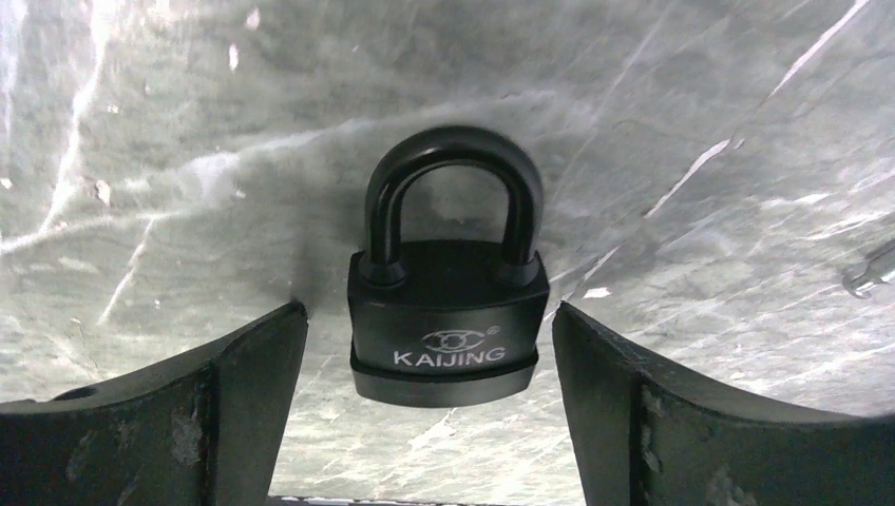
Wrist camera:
Operator: Can I get the width of the black padlock?
Robot: Close to 51 millimeters.
Operator: i need the depth for the black padlock
Robot: I'd estimate 118 millimeters.
